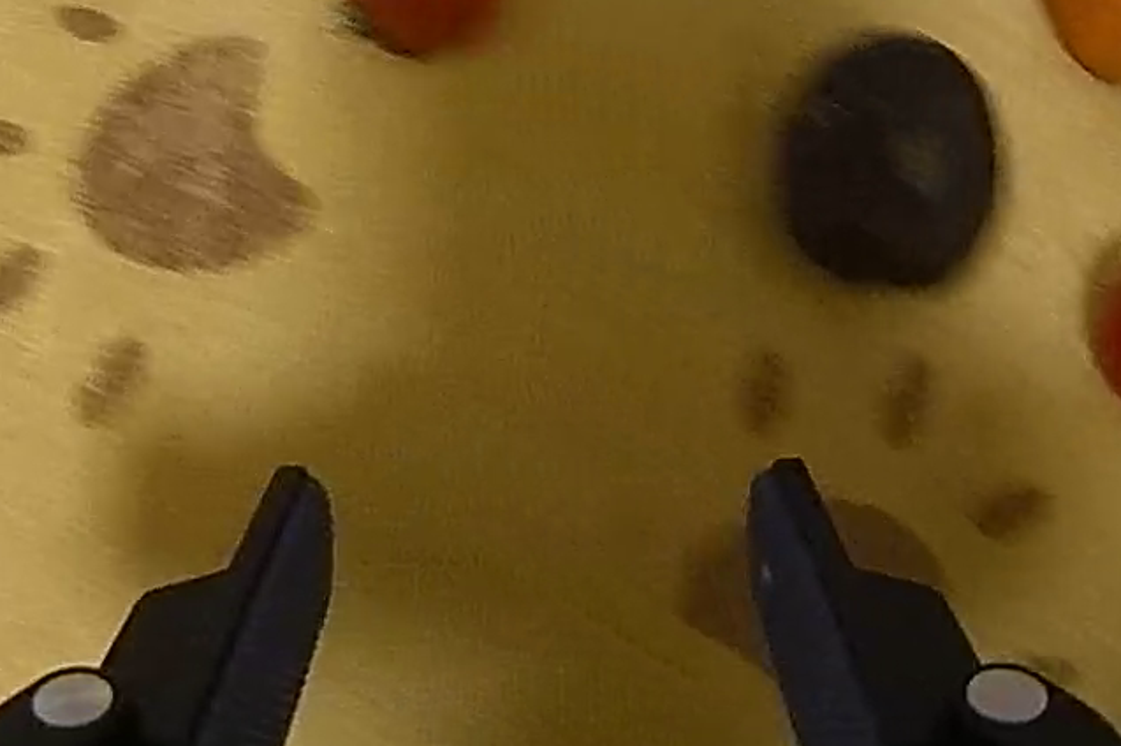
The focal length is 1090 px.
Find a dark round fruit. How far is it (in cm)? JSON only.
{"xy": [889, 157], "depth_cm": 15.5}
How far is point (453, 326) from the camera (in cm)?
15.7
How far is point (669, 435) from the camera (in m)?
0.152
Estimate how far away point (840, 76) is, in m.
0.159
